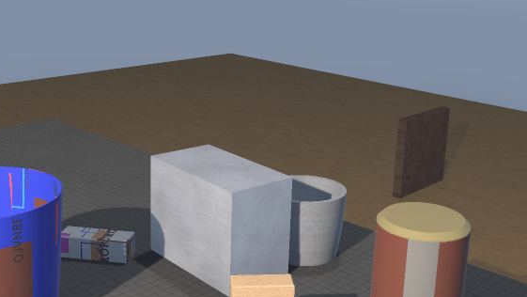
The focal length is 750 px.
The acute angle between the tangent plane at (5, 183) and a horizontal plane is 87 deg.
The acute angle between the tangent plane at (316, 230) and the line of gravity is 5 deg.
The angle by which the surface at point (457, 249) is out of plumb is 0 deg.
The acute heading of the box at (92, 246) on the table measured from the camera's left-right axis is 9 deg.
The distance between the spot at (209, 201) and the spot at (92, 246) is 14 centimetres.
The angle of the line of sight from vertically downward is 73 deg.
